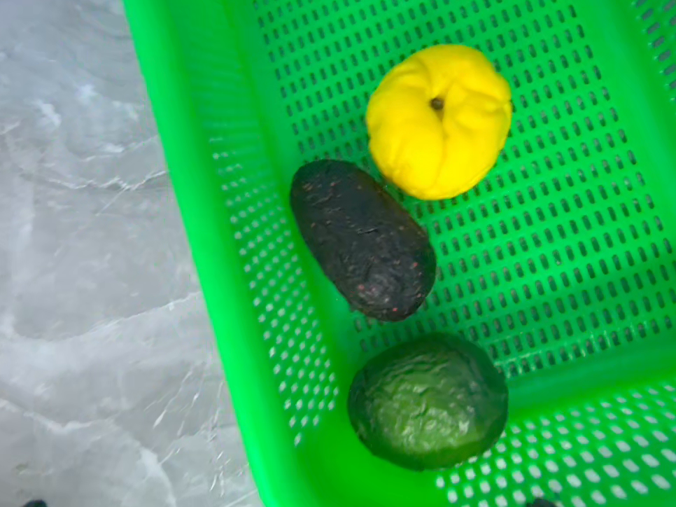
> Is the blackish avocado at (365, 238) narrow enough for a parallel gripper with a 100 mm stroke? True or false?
True
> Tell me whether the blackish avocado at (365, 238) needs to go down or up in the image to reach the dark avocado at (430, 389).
Down
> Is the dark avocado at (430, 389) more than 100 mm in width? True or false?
False
